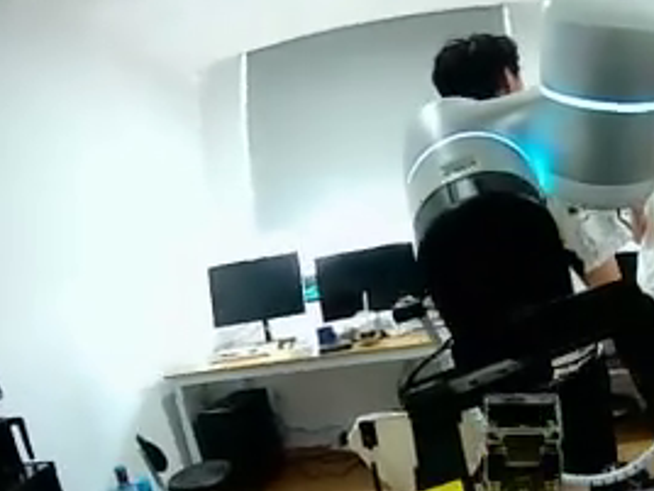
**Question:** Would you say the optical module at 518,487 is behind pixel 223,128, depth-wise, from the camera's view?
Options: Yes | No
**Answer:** No

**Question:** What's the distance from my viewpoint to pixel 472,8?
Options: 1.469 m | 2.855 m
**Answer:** 2.855 m

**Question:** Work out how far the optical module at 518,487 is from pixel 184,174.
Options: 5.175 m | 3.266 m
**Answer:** 3.266 m

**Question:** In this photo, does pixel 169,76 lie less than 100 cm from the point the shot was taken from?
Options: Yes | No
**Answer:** No

